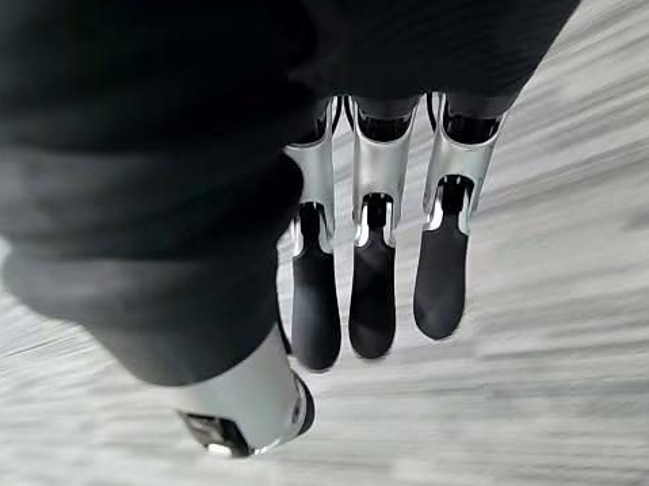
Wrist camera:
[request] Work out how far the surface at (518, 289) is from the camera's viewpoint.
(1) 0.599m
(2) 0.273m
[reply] 1
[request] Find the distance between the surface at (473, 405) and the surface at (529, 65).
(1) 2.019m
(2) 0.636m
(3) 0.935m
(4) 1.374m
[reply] 2
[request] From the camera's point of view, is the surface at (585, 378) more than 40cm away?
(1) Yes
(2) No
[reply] 1
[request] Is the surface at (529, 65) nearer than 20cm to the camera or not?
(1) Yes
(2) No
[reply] 1
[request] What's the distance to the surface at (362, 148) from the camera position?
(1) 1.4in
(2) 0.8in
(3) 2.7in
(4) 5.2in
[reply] 4
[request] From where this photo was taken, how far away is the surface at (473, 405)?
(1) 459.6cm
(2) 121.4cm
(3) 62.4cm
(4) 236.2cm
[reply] 3
